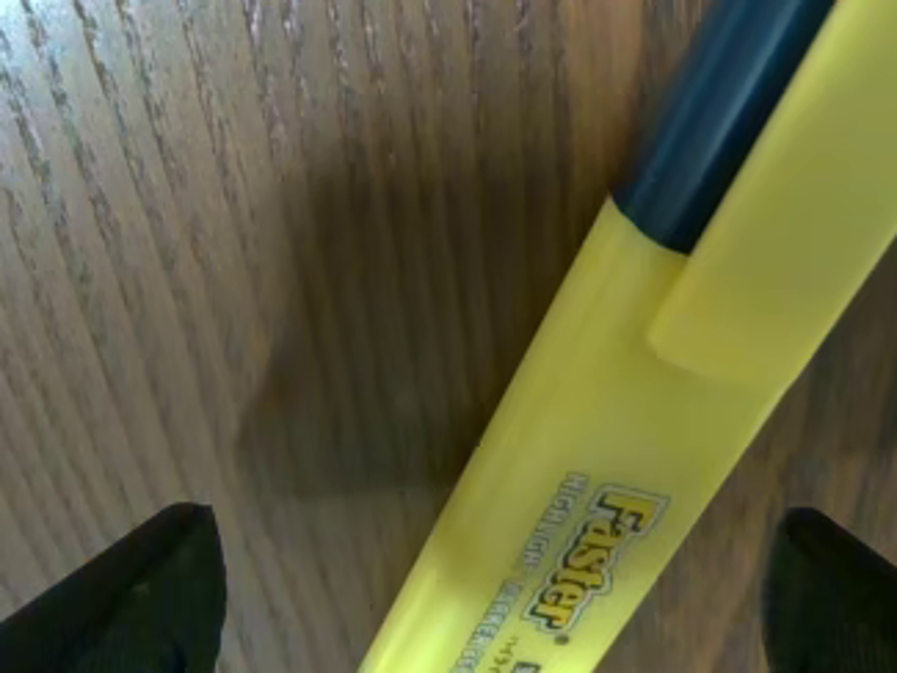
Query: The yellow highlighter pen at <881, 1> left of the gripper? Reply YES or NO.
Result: NO
